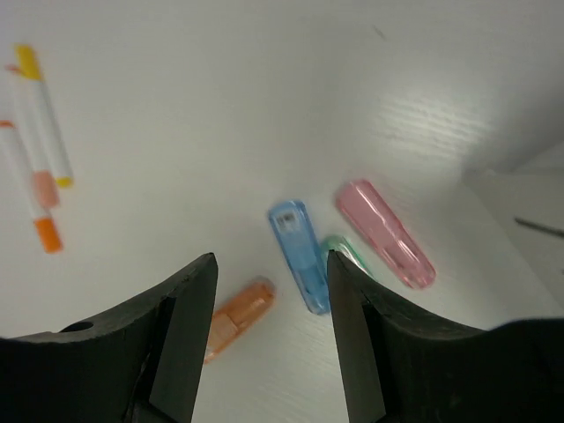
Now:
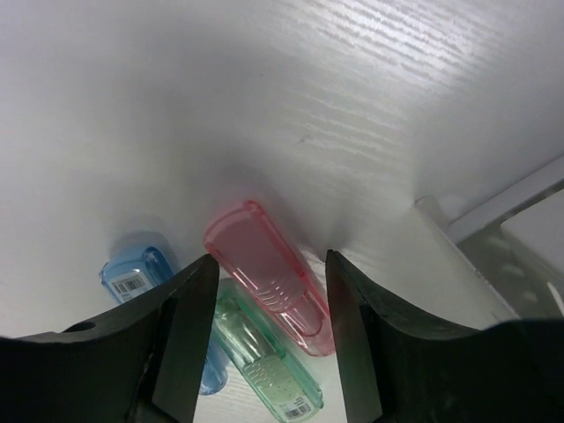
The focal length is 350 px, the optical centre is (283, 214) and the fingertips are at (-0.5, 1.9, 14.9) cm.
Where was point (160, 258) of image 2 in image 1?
[304, 206]
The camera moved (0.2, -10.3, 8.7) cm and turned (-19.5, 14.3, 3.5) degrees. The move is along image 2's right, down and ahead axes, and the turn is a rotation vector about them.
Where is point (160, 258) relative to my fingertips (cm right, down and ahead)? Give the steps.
Same point in image 1: (304, 206)
Lens distortion: small
With the camera's turn undone = (304, 206) rotated by (19.5, -14.3, -3.5) degrees = (209, 81)
Parallax in y = 81 - 258 = -177 px
Pixels from centre = 81 - 214 = -133 px
Depth = (focal length · move down - pixels from centre · move ahead) / parallax = (350 · (-10.3) - (-133) · 8.7) / (-177) = (-3605 - (-1157.1)) / (-177) = -2447.9 / (-177) = 13.8 cm
Right of the camera = (x - centre x) · depth / focal length = (160 - 283) · 13.8 / 350 = -4.8 cm
Down from the camera = (y - centre y) · depth / focal length = (258 - 214) · 13.8 / 350 = 1.7 cm
From the fingertips = (right, down, depth) - fingertips = (-4.8, 1.7, 13.8) - (-0.5, 1.9, 14.9) = (-4.3, -0.2, -1.1) cm
Between the fingers? maybe
